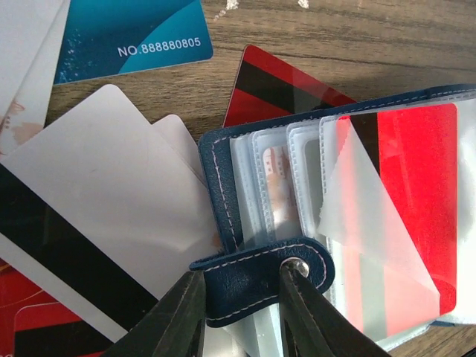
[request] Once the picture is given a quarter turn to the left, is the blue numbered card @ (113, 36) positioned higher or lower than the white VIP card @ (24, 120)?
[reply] Higher.
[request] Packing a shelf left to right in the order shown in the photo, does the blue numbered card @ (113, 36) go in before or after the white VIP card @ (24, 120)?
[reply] After.
